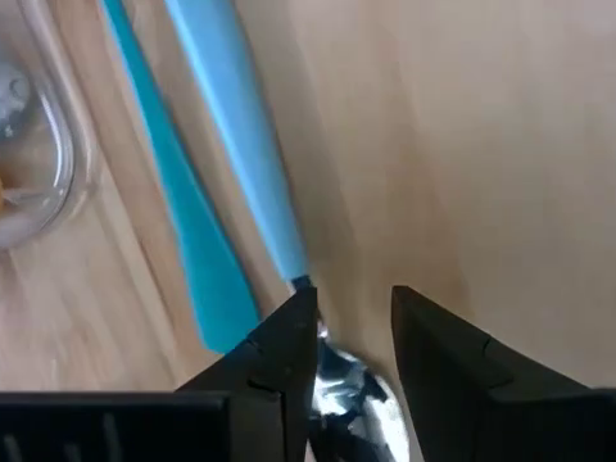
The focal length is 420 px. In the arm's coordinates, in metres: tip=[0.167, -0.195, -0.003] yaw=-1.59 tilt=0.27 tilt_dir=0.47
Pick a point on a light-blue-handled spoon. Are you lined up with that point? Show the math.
Light-blue-handled spoon: at (253, 167)
Where the gripper would land: (359, 295)
Gap right in the picture ≈ -0.030 m
Gap up in the picture ≈ 0.036 m
Picture right, in the arm's axes = (cos(yaw), sin(yaw)) = (cos(-1.59), sin(-1.59)) = (-0.019, -1.000)
Picture up, in the arm's axes = (-sin(yaw), cos(yaw)) = (1.000, -0.019)
Move = gap right × picture right + gap up × picture up = -0.030 × (-0.019, -1.000) + 0.036 × (1.000, -0.019) = (0.037, 0.029) m
New position = tip + move = (0.167, -0.195) + (0.037, 0.029) = (0.204, -0.166) m
Length of the move = √(0.037² + 0.029²) = 0.047 m
Lined up (within 0.02 m)? 0.047 ≥ 0.02, so no
